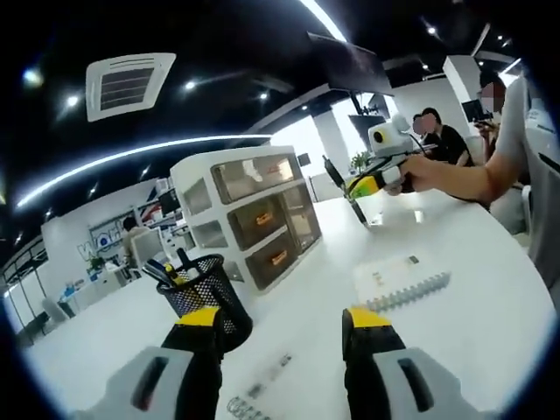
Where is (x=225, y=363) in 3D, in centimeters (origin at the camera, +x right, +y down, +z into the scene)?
(-6.4, 15.6, 14.9)

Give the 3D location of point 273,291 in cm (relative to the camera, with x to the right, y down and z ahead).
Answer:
(-1.7, 11.3, 27.8)

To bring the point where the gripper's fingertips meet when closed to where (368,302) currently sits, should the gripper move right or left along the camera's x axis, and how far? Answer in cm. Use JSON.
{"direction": "right", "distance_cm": 9.1}

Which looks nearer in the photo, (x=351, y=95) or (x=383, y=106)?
(x=351, y=95)

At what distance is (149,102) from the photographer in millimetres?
1506

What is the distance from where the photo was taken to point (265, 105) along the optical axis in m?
3.88

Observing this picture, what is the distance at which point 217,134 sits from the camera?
428.0 centimetres

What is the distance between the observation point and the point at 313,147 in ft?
15.32

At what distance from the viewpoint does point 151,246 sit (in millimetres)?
1758

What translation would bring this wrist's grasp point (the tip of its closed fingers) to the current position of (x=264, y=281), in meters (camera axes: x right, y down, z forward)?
(-0.028, 0.045, 0.155)

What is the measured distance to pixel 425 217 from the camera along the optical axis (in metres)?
0.31

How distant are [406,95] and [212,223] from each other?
16.816 ft

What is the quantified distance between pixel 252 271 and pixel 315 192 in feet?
15.43

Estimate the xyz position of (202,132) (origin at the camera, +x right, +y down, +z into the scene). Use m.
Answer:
(-1.995, -2.157, 3.846)

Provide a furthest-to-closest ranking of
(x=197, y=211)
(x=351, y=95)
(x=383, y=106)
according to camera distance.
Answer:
(x=383, y=106) > (x=351, y=95) > (x=197, y=211)

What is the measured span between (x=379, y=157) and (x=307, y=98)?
4.56 metres

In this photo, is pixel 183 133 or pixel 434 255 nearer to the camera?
pixel 434 255

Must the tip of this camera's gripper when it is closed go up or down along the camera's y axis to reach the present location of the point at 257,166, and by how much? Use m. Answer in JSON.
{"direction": "up", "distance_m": 0.142}

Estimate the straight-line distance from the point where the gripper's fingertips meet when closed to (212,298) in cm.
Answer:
8.9

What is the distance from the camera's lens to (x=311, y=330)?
0.17 m

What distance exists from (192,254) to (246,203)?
0.66 m

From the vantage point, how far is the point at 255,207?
0.29 metres

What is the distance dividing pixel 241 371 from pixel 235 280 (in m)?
0.20

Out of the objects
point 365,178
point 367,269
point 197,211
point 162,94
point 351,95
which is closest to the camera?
point 367,269

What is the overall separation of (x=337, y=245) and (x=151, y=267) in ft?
1.07

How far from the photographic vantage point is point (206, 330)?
0.07 meters

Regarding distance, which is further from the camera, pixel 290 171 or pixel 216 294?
pixel 290 171
